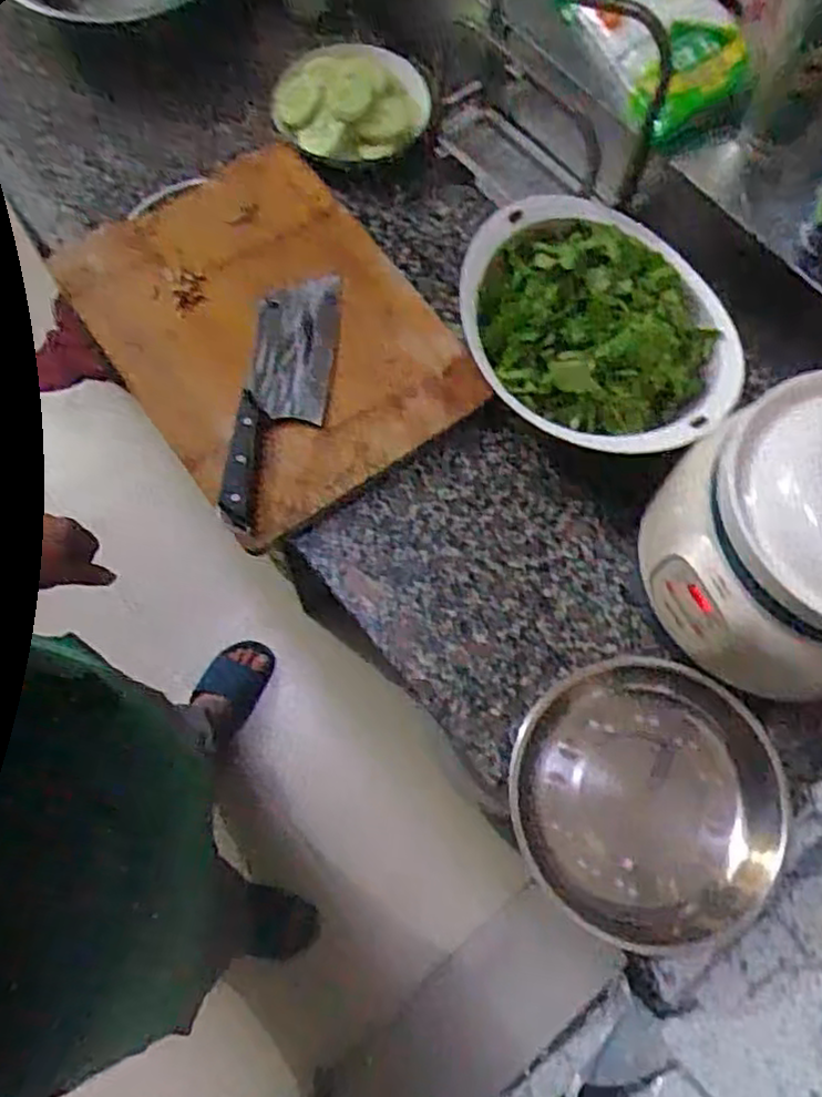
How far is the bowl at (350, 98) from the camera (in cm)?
87.9
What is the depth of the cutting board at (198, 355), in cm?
79.5
